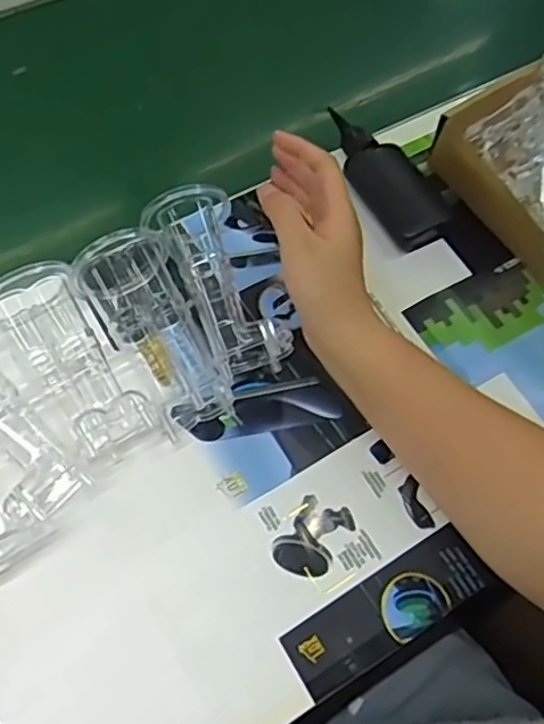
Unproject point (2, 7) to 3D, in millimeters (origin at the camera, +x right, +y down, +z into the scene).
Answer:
(-260, -344, 636)

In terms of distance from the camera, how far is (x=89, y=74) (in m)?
0.611

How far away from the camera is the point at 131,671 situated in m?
0.407

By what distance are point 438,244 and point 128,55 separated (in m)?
0.339

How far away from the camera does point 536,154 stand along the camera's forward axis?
519 mm

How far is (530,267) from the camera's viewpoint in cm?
52.2

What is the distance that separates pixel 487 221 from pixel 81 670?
0.427 m

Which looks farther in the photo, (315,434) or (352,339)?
(315,434)

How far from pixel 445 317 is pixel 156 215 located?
226mm

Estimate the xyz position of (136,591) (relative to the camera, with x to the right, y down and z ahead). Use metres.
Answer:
(-0.083, 0.139, 0.423)

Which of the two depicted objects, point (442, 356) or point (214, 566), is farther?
point (442, 356)

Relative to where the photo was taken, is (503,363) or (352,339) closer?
(352,339)

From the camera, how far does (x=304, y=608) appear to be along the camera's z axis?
0.420 m

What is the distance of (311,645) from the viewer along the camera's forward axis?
0.413m

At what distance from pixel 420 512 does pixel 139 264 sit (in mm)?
249

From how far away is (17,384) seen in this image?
43.7 cm

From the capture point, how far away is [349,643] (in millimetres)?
414

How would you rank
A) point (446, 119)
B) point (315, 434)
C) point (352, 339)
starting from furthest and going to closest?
point (446, 119)
point (315, 434)
point (352, 339)

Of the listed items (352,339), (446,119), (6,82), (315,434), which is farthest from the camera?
(6,82)

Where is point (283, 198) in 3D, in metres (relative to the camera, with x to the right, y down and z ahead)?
(0.008, -0.104, 0.427)

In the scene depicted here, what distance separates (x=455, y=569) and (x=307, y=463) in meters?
0.113

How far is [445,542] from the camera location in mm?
436

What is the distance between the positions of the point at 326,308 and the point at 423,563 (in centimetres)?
17.1
